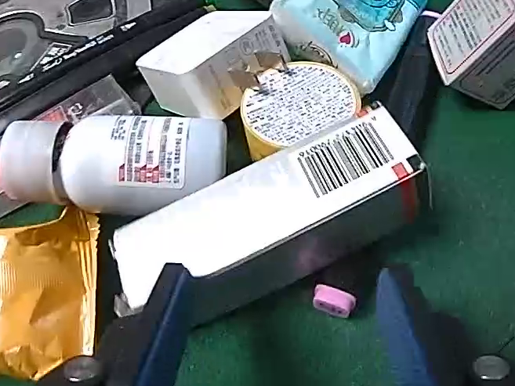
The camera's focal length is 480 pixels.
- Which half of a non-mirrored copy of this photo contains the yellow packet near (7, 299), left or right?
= left
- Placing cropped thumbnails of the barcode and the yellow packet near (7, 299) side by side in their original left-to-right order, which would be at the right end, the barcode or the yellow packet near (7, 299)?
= the barcode
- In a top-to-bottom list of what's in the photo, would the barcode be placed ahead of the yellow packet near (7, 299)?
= yes
